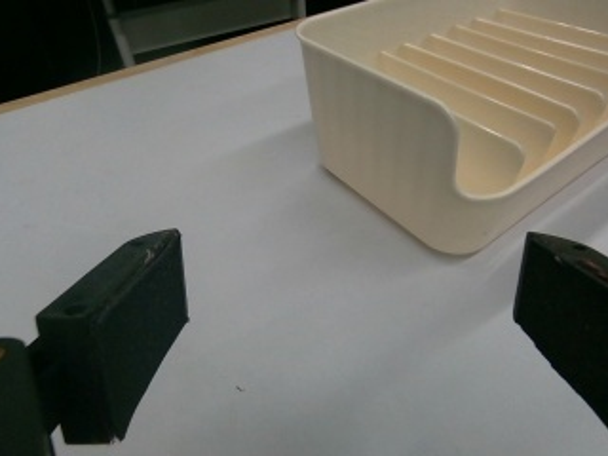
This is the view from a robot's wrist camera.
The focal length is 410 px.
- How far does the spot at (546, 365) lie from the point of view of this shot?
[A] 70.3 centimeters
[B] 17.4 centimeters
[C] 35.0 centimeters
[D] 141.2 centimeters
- B
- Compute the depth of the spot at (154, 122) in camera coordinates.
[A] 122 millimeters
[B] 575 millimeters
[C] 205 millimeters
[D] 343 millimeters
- D
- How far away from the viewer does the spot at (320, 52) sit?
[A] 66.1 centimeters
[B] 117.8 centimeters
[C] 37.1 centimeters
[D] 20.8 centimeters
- D
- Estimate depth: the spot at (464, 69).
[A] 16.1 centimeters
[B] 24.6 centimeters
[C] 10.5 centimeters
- B
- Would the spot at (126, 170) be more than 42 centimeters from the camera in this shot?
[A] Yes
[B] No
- B
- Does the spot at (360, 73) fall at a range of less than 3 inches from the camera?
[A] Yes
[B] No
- B
